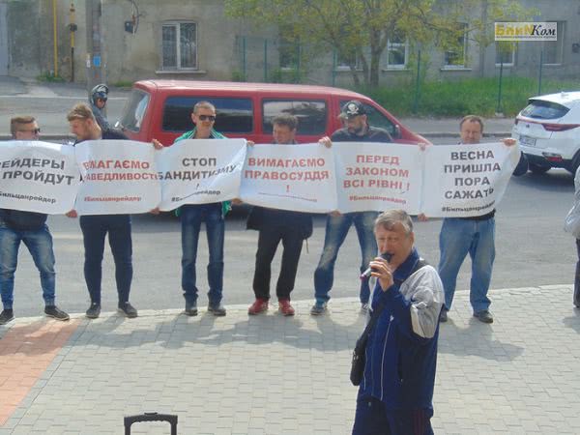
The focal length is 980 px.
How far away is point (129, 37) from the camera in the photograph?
33.3 metres

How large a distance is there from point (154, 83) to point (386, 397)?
974 centimetres

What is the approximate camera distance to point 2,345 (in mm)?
8047

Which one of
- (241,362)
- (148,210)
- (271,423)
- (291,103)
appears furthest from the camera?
(291,103)

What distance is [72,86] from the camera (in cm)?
3278

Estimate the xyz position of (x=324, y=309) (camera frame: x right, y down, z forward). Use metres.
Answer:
(0.32, 0.85, 9.03)

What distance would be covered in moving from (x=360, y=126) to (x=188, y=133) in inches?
64.5

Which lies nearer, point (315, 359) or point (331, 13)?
point (315, 359)

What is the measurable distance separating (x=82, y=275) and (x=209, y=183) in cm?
236

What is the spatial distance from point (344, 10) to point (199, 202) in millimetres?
21538

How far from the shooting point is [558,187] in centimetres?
1720

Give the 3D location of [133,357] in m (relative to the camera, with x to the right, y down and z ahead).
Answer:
(-1.24, 1.11, 7.76)

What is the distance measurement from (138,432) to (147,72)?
28.3 meters

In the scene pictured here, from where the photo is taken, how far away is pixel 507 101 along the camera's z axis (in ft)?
101

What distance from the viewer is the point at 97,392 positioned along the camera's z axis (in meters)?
6.99

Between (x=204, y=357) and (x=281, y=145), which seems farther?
(x=281, y=145)

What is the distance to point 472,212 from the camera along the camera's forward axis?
29.0 feet

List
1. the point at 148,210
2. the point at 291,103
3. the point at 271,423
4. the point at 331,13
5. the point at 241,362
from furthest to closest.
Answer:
the point at 331,13
the point at 291,103
the point at 148,210
the point at 241,362
the point at 271,423

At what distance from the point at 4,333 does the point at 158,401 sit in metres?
2.18

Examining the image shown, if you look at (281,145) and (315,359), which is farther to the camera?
(281,145)

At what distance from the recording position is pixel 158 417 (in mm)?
4703

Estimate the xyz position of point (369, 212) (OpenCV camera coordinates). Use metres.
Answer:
(0.75, -0.05, 9.19)

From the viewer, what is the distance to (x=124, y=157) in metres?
9.05
